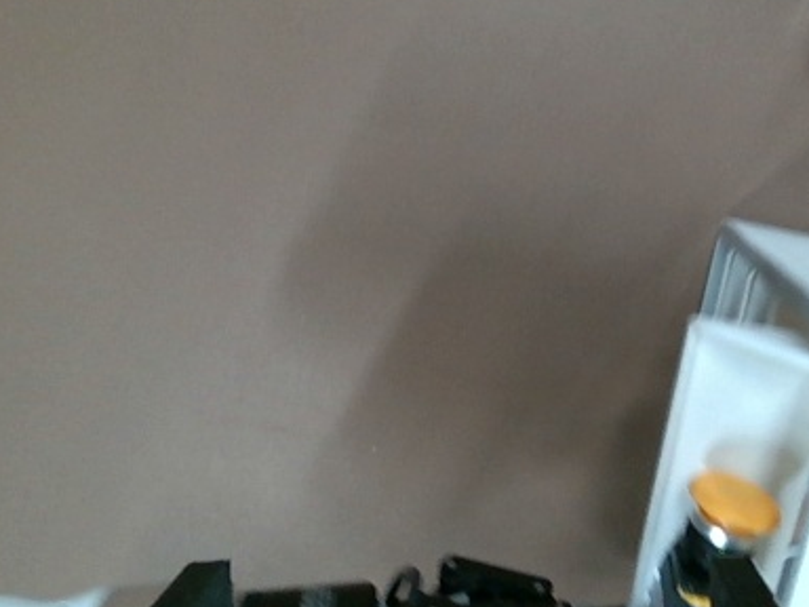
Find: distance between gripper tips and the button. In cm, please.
20cm
